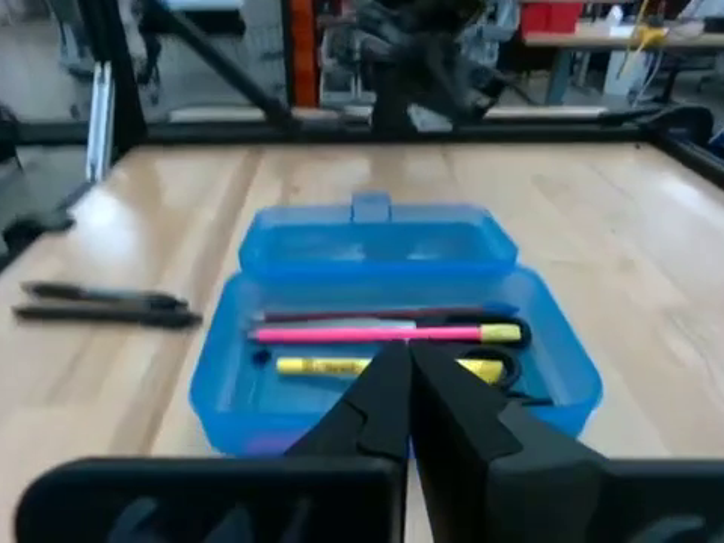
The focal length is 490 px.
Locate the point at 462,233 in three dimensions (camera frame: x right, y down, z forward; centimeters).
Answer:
(8.9, -3.4, 43.6)

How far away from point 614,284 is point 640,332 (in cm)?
6.0

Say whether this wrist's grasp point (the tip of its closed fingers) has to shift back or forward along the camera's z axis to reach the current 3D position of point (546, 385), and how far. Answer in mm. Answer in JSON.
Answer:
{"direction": "forward", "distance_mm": 183}

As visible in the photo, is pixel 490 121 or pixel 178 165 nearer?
pixel 178 165

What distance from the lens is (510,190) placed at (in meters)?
0.549

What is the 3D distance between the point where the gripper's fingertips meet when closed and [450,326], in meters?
0.222

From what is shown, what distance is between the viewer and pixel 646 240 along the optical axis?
0.454 metres

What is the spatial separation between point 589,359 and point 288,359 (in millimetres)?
175

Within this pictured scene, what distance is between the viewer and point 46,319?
35.5 cm

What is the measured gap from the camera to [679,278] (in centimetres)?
40.2

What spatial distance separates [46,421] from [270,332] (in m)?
0.139

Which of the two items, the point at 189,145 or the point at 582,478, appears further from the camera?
the point at 189,145

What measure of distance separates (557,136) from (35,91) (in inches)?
136.03

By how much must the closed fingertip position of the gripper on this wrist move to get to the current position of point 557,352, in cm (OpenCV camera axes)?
(10.9, 3.0, 18.8)

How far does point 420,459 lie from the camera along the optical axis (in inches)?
3.54

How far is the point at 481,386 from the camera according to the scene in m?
0.079

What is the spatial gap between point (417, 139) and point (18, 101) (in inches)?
127.96

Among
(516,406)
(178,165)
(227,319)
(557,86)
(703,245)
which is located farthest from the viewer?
(557,86)

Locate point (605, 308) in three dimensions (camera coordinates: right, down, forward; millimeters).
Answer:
(184, 28, 370)

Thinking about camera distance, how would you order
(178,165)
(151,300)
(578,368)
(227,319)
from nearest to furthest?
(578,368), (227,319), (151,300), (178,165)

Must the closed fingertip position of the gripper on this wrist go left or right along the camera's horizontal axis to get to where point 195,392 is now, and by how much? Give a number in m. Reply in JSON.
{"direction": "left", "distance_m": 0.097}

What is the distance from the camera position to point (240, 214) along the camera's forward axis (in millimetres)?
499

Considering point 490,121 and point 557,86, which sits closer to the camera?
point 490,121

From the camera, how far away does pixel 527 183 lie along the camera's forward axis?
1.855 feet

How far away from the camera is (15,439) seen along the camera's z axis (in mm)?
267

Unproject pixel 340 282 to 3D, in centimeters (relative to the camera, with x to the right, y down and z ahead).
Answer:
(-1.6, 0.8, 35.4)

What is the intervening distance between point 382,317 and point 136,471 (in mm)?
309
